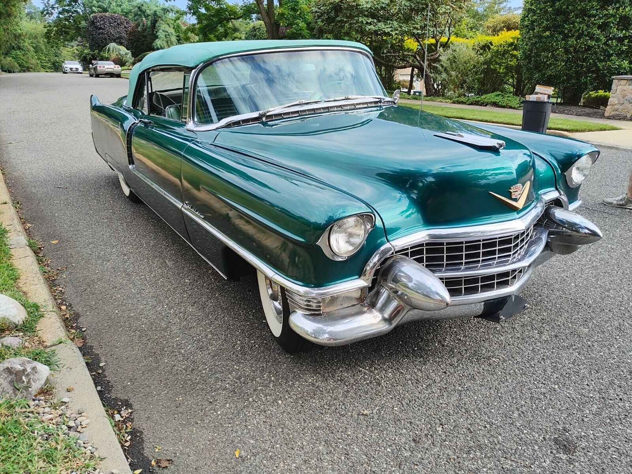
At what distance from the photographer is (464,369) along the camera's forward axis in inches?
99.4

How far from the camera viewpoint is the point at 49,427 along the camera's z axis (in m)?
1.99

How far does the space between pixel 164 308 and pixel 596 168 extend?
19.8 feet

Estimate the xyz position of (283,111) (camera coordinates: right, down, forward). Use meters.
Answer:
(-0.21, -0.82, 3.19)

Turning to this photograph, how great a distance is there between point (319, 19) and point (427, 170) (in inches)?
564

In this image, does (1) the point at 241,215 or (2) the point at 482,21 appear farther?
(2) the point at 482,21

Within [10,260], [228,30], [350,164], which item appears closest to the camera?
[350,164]

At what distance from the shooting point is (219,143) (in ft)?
10.1

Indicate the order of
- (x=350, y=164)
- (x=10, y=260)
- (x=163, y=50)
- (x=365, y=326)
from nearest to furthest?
1. (x=365, y=326)
2. (x=350, y=164)
3. (x=10, y=260)
4. (x=163, y=50)

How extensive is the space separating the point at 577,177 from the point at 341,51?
1861mm

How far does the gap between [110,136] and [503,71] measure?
12.2 metres

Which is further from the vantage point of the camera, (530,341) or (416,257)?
(530,341)

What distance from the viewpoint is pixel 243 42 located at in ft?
11.6

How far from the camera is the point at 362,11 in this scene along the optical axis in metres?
14.4

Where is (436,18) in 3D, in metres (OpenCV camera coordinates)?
(3.67, -6.63, 14.83)

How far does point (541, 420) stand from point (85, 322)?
2607 millimetres

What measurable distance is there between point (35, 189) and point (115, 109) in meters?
1.83

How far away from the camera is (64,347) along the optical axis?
2557 millimetres

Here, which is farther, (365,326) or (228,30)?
(228,30)

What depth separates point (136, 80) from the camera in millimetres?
4660

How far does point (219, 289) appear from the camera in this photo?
11.3 ft

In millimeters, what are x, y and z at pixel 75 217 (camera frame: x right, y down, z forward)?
(-2454, -204, 4980)

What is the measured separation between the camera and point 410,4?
46.9 ft
